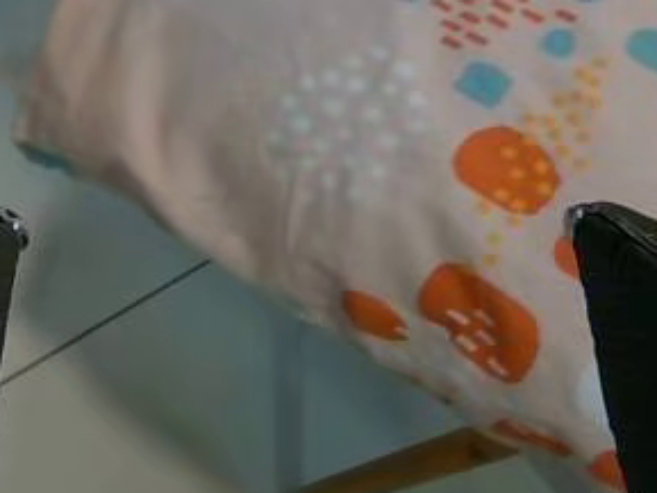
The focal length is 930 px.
[request] How far does the camera sit from pixel (614, 357), in cm?
[reply] 11.0cm
[request] How far does the camera sit from pixel (271, 85), in cm?
[reply] 38.7cm
[request] How far does the camera sit from pixel (67, 307), in cm?
[reply] 82.0cm
[request] How far does the camera sit from pixel (269, 232), in cm?
[reply] 39.5cm
[request] How far does the camera sit from pixel (344, 48), in cm?
[reply] 37.8cm
[request] How far does the camera sit from pixel (378, 237), in cm?
[reply] 37.4cm
